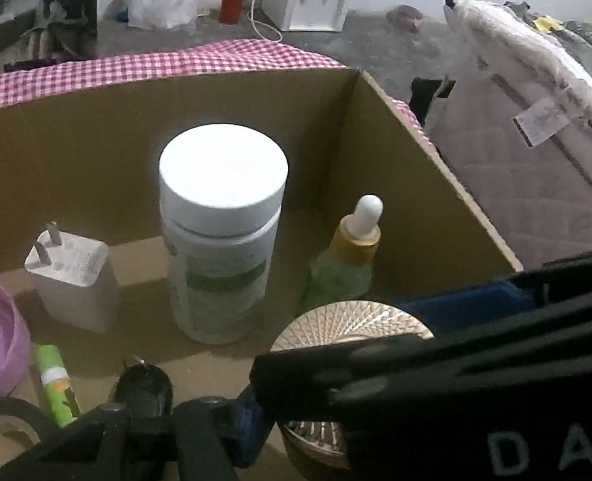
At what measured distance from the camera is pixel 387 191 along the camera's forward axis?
0.774 feet

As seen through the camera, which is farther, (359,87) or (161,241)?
(161,241)

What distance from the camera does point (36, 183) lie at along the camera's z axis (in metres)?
0.213

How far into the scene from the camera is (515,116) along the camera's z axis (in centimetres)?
56.4

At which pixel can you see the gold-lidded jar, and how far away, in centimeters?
(352, 324), 13.3 centimeters

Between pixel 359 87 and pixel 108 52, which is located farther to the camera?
pixel 108 52

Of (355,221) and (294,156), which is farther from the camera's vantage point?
(294,156)

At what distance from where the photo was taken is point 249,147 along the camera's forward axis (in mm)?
185

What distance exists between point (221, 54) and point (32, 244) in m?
0.277

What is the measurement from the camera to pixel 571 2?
2.064 metres

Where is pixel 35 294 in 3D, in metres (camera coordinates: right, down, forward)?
(-0.158, 0.029, 0.238)

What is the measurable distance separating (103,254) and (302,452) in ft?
0.474

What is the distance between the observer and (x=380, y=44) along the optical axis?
5.486 ft

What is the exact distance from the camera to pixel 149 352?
0.759 ft

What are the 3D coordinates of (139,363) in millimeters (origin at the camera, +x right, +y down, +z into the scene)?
(-83, 62, 220)

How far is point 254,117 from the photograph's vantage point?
0.796 feet

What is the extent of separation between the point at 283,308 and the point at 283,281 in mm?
20

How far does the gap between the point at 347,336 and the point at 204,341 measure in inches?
5.14
